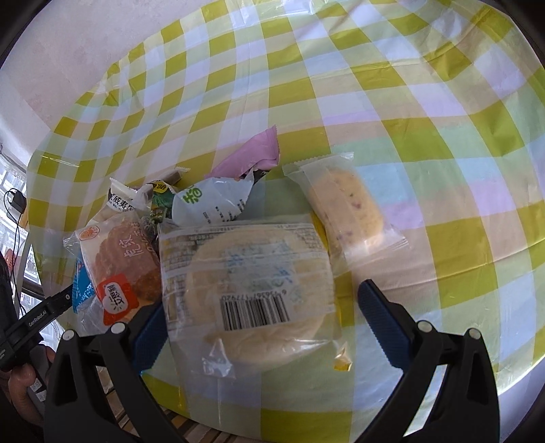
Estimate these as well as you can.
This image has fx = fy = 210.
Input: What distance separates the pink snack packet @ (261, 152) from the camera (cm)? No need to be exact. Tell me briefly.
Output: About 13 centimeters from the camera.
